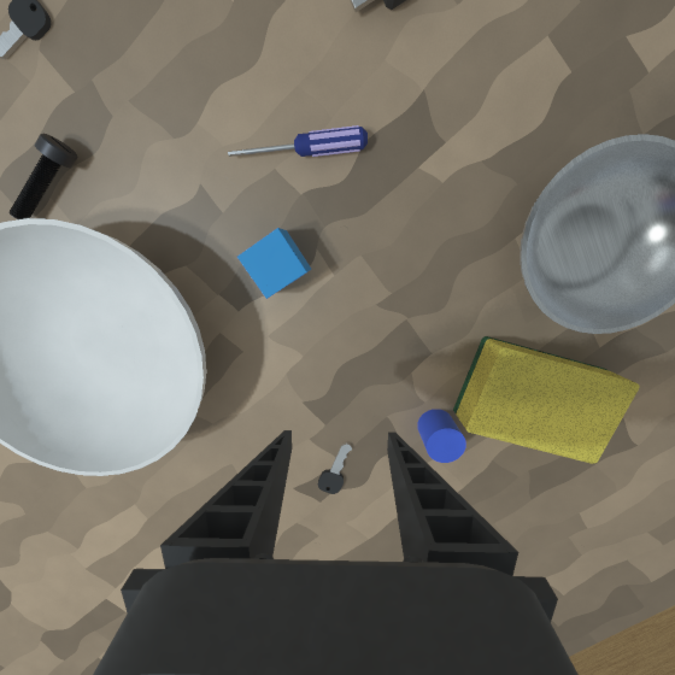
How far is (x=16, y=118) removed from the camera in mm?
204

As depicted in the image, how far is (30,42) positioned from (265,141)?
148 millimetres

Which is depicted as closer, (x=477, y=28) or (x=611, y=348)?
(x=477, y=28)

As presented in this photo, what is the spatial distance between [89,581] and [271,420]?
251 mm

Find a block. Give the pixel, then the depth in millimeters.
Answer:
(274, 262), 195 millimeters

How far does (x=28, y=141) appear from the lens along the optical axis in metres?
0.21

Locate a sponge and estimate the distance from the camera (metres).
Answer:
[543,400], 0.216 metres

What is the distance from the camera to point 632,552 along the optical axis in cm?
28.7

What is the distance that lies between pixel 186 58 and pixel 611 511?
461mm

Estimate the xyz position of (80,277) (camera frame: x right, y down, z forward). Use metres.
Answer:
(-0.178, -0.041, 0.223)

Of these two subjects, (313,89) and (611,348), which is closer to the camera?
(313,89)

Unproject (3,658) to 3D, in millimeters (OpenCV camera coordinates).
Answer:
(-349, 335, 337)

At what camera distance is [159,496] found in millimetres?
279

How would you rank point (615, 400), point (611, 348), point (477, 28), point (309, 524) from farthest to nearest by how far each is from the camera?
1. point (309, 524)
2. point (611, 348)
3. point (615, 400)
4. point (477, 28)

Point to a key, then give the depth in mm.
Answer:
[334,473], 266 mm

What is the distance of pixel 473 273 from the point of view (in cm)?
22.5

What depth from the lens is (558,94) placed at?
19.6cm

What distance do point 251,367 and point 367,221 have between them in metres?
0.14

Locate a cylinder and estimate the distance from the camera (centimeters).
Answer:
[441,435], 22.7 centimeters

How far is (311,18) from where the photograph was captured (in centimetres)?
18.8

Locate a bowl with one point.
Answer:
(92,351)

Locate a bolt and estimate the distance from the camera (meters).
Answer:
[42,174], 0.200 meters

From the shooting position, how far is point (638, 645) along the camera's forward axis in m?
1.51
